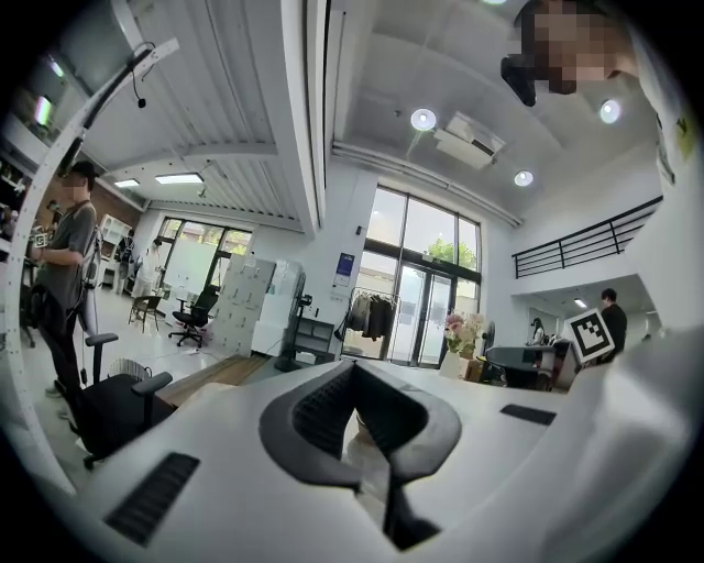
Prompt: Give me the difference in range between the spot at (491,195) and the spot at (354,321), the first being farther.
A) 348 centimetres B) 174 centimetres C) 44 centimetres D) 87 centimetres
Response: D)

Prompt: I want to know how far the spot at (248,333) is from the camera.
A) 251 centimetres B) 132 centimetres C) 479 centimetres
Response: A)

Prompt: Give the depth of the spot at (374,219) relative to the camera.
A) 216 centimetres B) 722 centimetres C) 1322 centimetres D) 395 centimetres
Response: D)

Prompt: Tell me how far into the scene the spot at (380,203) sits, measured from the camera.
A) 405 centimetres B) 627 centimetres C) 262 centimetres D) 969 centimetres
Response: A)

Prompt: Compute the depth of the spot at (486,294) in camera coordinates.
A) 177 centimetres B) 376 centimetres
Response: B)

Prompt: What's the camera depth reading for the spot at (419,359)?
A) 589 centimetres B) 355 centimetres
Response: B)

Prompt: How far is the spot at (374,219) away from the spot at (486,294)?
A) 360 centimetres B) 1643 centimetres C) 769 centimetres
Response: A)

